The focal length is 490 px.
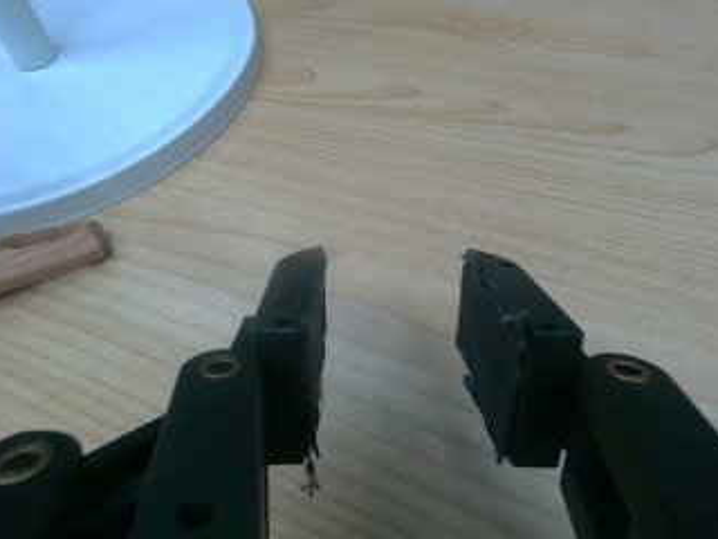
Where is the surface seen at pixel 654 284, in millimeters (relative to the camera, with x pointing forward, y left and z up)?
(157, -93, -5)

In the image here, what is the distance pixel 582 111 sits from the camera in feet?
0.68

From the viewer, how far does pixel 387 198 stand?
18.2 cm

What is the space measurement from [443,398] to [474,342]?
0.05m

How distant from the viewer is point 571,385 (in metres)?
0.07

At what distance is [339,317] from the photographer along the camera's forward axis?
0.502 ft

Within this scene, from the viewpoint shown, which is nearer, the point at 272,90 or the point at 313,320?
the point at 313,320

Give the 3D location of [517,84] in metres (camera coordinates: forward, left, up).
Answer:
(0.219, -0.070, 0.083)

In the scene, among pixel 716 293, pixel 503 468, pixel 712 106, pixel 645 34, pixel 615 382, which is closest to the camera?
pixel 615 382

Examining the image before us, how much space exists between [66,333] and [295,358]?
114 mm

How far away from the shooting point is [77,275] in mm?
166

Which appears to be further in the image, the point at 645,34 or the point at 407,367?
the point at 645,34

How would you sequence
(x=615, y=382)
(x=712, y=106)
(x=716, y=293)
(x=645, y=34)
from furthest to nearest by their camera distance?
(x=645, y=34) → (x=712, y=106) → (x=716, y=293) → (x=615, y=382)

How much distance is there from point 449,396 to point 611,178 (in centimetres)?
10.8

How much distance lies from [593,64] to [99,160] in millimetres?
217

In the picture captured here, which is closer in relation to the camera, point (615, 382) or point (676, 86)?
point (615, 382)

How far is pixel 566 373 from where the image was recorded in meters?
0.07

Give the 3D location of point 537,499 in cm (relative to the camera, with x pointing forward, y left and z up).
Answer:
(12.1, -4.4, -5.7)

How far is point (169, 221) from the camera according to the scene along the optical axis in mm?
179

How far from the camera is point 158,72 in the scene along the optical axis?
0.22 metres

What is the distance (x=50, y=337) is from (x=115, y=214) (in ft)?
0.17

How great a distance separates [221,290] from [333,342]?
0.04 metres

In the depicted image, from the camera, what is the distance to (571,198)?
17.8cm
